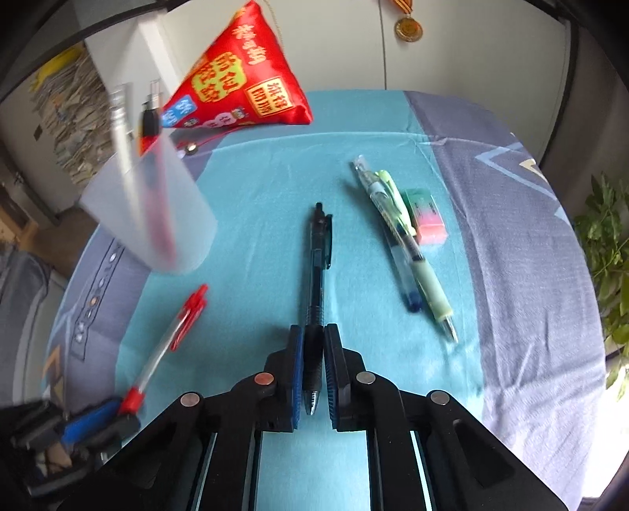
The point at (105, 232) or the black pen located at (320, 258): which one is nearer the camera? The black pen located at (320, 258).
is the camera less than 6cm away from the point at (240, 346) No.
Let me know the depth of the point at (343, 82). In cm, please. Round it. 45cm.
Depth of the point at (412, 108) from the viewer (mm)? 256mm.
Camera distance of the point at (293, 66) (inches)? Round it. 17in.
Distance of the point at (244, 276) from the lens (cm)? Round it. 16cm.
